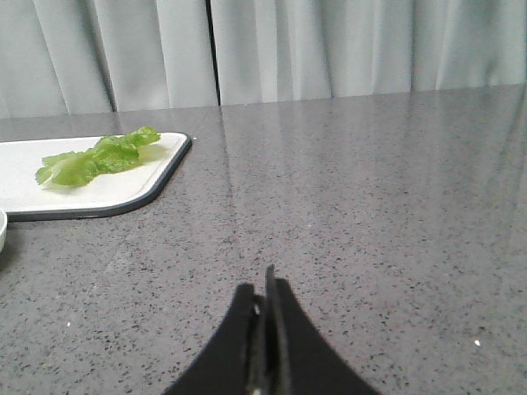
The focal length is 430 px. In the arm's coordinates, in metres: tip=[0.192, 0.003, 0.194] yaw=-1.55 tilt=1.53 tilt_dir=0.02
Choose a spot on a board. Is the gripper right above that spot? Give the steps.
Board: at (16, 182)
Going straight down, the gripper lands: below the picture
Error right in the picture ≈ -0.275 m
Error up in the picture ≈ 0.342 m
Picture right, in the arm's axes = (cos(yaw), sin(yaw)) = (cos(-1.55), sin(-1.55)) = (0.021, -1.000)
Picture up, in the arm's axes = (-sin(yaw), cos(yaw)) = (1.000, 0.021)
Move = error right × picture right + error up × picture up = -0.275 × (0.021, -1.000) + 0.342 × (1.000, 0.021) = (0.336, 0.282) m
Target = tip + move = (0.192, 0.003) + (0.336, 0.282) = (0.528, 0.285) m
Length of the move = √(0.336² + 0.282²) = 0.439 m
Lined up (within 0.02 m)? 0.439 ≥ 0.02, so no
